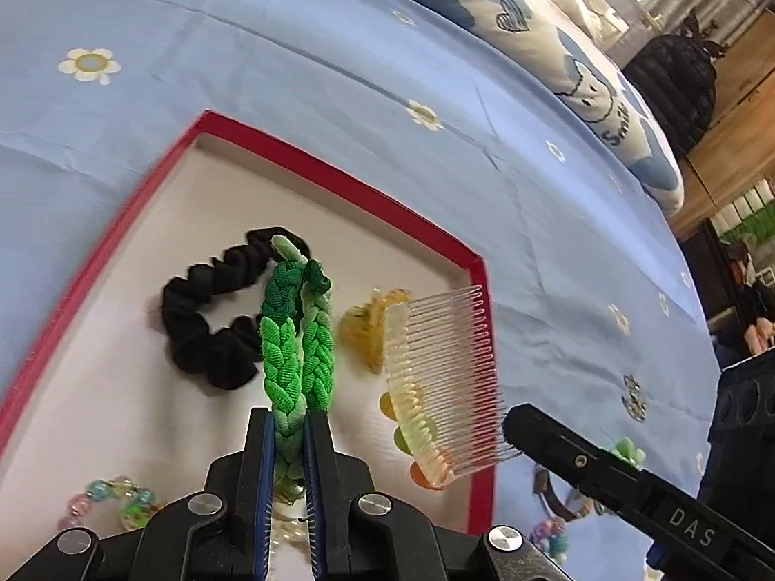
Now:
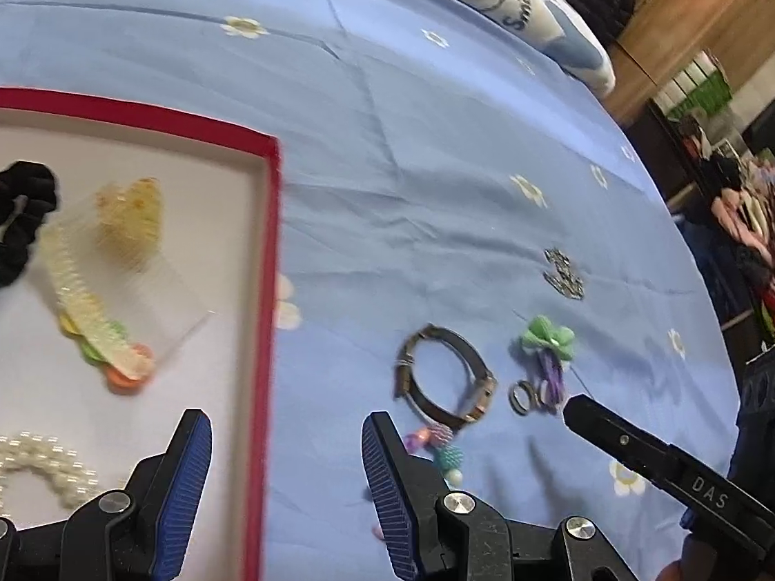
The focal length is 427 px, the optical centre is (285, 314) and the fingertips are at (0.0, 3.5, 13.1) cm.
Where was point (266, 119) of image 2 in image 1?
[454, 225]
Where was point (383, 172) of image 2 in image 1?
[533, 295]
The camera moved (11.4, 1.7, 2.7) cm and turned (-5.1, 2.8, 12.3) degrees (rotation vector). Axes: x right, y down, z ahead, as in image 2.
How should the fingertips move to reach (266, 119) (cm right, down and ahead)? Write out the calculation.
Same point in image 1: (454, 225)
Lens distortion: too large to triangulate
Depth by eye ≈ 29.1 cm
Right of the camera ≈ -1.4 cm
Down from the camera ≈ -14.4 cm
Offset = (right, down, depth) − fingertips = (-1.4, -14.4, 29.1) − (0.0, 3.5, 13.1) = (-1.4, -17.9, 16.0) cm
Is that point where the fingertips would close? no
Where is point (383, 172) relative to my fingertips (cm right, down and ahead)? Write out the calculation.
Same point in image 1: (533, 295)
Lens distortion: too large to triangulate
Depth by eye ≈ 30.5 cm
Right of the camera ≈ 7.4 cm
Down from the camera ≈ -10.8 cm
Offset = (right, down, depth) − fingertips = (7.4, -10.8, 30.5) − (0.0, 3.5, 13.1) = (7.4, -14.3, 17.4) cm
Is that point where the fingertips would close? no
